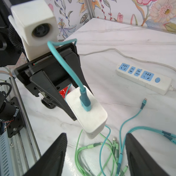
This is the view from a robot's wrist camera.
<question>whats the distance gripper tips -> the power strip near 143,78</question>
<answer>12.1 in</answer>
